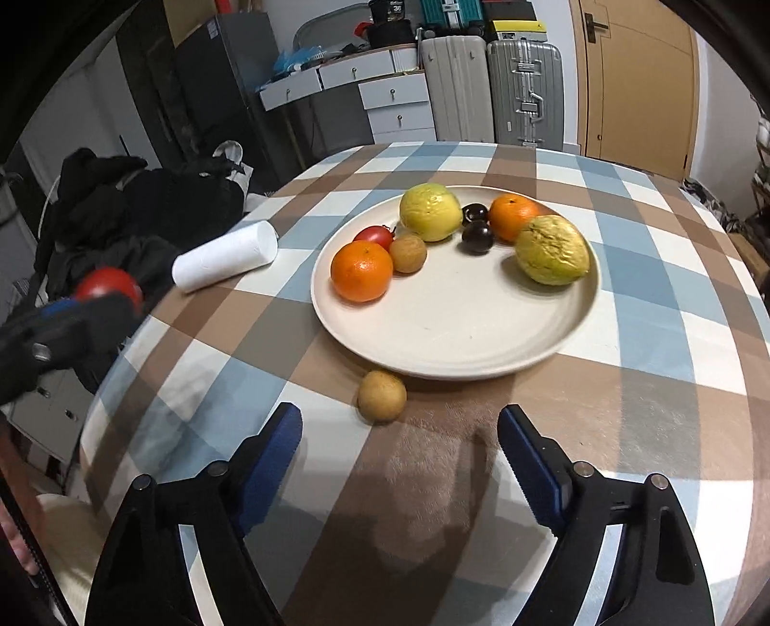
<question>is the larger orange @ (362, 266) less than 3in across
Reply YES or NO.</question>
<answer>YES</answer>
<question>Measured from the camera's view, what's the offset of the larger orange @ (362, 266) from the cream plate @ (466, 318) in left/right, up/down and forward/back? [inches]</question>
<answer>2.6in left, 1.3in up and 0.0in forward</answer>
